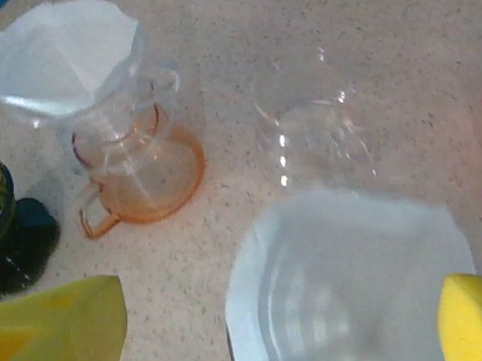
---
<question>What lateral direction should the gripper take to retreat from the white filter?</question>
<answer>Right</answer>
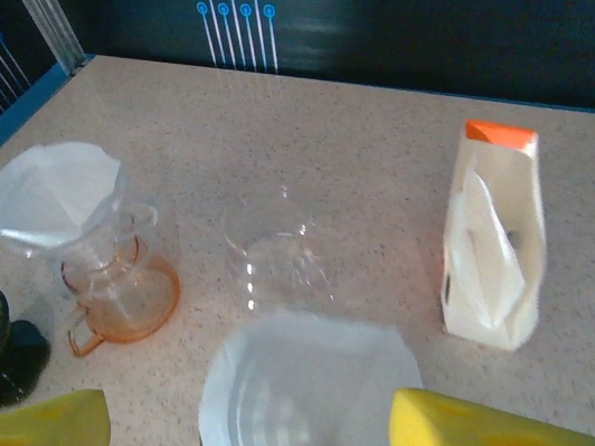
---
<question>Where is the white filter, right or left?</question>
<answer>Left</answer>
